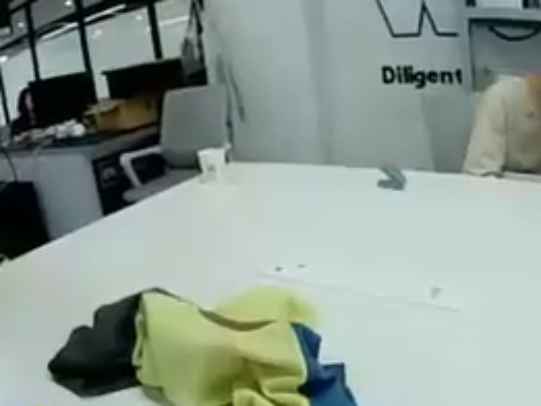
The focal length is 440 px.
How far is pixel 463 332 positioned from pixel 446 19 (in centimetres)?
246.5

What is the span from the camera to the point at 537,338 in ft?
1.371

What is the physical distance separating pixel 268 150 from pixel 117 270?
2.274m

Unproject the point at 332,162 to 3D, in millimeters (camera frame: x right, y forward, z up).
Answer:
(432, 2993, 275)

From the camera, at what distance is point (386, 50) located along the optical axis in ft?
8.587

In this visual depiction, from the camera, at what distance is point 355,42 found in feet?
8.813

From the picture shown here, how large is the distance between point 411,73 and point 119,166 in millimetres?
1879

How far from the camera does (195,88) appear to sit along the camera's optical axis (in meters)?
2.578

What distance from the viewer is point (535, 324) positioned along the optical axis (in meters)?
0.444

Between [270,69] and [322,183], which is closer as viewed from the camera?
[322,183]

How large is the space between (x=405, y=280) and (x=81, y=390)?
1.405ft

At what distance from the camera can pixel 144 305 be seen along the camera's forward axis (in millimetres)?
433

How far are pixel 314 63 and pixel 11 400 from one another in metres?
2.601

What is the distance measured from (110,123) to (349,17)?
1.653 meters

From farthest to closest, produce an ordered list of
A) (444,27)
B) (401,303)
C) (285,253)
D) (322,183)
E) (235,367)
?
(444,27), (322,183), (285,253), (401,303), (235,367)

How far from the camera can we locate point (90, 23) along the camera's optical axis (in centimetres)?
409.5

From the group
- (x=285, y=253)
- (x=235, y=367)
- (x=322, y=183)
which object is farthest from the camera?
(x=322, y=183)

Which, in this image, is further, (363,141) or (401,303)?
(363,141)

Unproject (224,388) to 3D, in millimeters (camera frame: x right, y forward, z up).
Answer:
(-34, 353, -159)

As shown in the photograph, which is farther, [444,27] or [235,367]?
[444,27]

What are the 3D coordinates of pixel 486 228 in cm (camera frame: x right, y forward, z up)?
(39.0, 71.8, -4.1)

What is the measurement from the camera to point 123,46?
13.137ft

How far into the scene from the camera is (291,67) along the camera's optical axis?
2.661 meters
